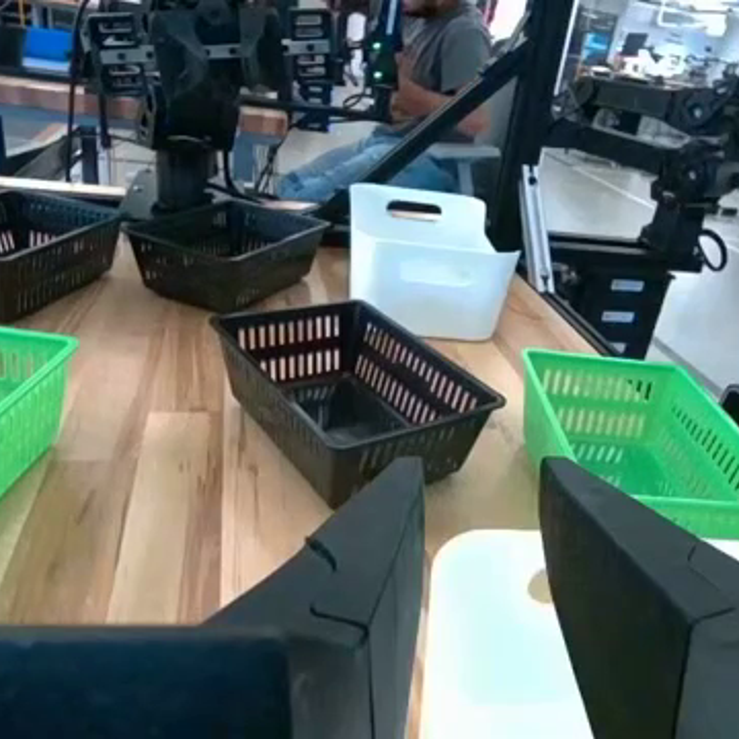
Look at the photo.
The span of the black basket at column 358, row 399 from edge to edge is 17.4cm.
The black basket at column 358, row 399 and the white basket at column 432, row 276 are 14.0cm apart.
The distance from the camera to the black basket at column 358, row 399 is 46.7cm.
